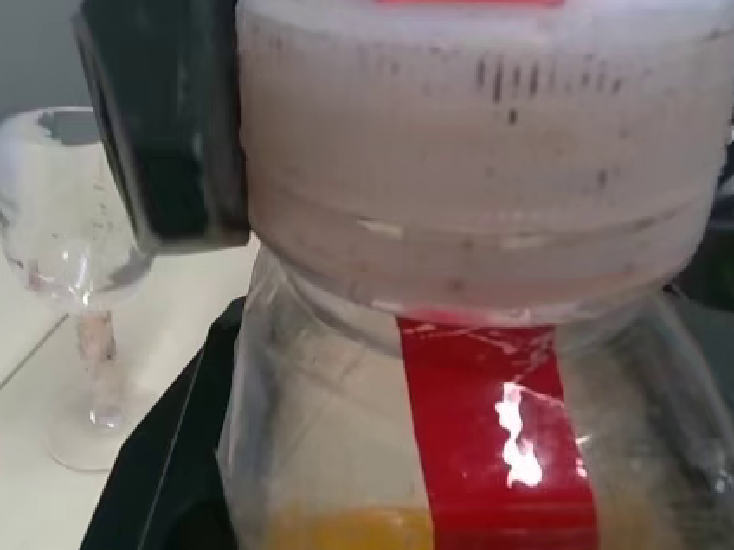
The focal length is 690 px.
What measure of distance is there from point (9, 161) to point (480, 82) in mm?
272

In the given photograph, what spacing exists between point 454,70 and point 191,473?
4.3 centimetres

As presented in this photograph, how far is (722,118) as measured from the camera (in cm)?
6.4

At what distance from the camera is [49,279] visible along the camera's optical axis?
29.8 cm

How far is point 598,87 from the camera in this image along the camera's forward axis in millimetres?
57

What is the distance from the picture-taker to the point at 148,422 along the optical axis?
7.0 cm

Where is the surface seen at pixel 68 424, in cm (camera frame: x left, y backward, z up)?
(15.7, -35.8, -7.9)

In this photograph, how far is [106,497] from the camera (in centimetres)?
6.4

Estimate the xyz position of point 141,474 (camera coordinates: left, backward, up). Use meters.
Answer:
(0.021, -0.065, -0.019)

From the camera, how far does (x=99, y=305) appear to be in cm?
31.4

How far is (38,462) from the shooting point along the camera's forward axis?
0.337m

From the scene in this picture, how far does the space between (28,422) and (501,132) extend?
0.366 m

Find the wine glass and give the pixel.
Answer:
(80, 281)

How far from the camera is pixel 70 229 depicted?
289 millimetres

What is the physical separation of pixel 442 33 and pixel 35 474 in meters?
0.343
